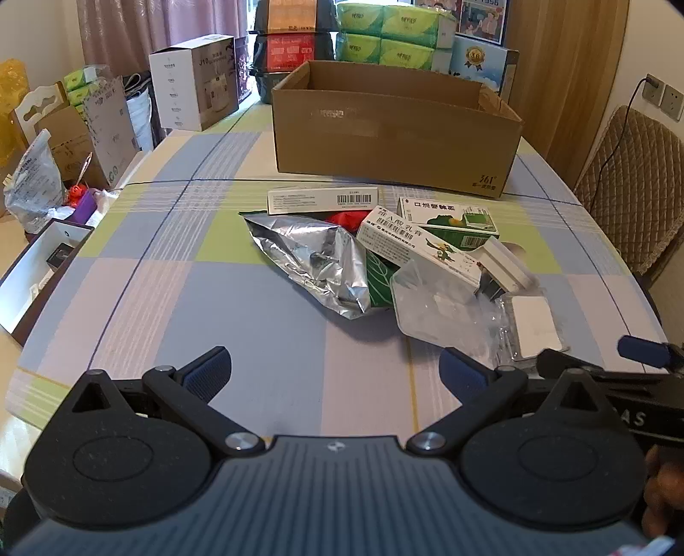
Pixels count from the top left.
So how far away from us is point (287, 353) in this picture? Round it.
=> 25 centimetres
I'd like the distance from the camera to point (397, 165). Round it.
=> 42 centimetres
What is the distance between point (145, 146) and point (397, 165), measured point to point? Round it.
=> 150 centimetres
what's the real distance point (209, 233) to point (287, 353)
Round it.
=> 19 centimetres
